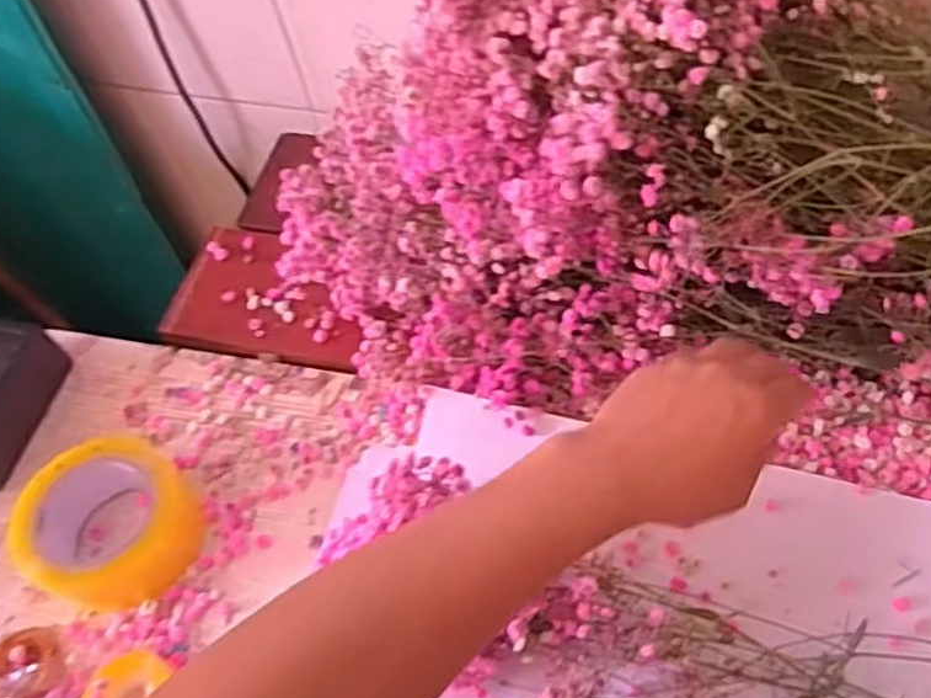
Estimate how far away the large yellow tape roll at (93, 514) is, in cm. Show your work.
Opposite edges: (6, 525), (205, 524)
Real span ≈ 14.1 cm
Span in pixels = √((205 − 6)² + (525 − 524)²) = 199 px
Focal length ≈ 820 px
Distance = focal length × real span ÷ span in pixels = 820 × 14.1 ÷ 199 = 58.1 cm
